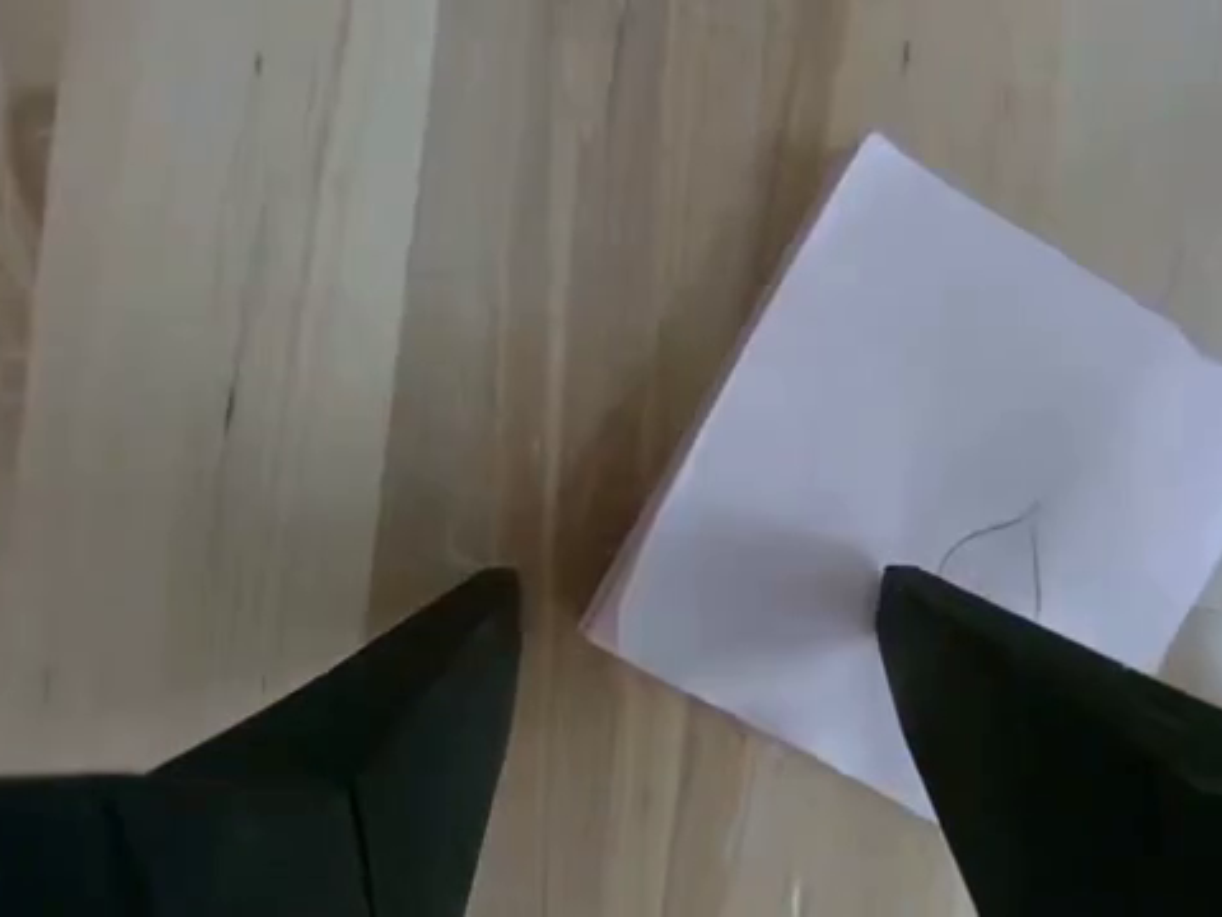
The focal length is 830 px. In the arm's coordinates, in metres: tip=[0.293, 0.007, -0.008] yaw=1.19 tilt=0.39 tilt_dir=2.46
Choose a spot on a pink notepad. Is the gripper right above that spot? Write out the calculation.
Pink notepad: at (973, 424)
Where the gripper would land: (701, 592)
Error right in the picture ≈ 0.040 m
Error up in the picture ≈ 0.024 m
Picture right, in the arm's axes = (cos(yaw), sin(yaw)) = (cos(1.19), sin(1.19)) = (0.372, 0.928)
Picture up, in the arm's axes = (-sin(yaw), cos(yaw)) = (-0.928, 0.372)
Move = error right * picture right + error up * picture up = 0.040 * (0.372, 0.928) + 0.024 * (-0.928, 0.372) = (-0.007, 0.046) m
Goal = tip + move = (0.293, 0.007) + (-0.007, 0.046) = (0.286, 0.053) m
Length of the move = sqrt((-0.007)^2 + 0.046^2) = 0.047 m
Lined up (within 0.02 m)? 0.047 >= 0.02, so no
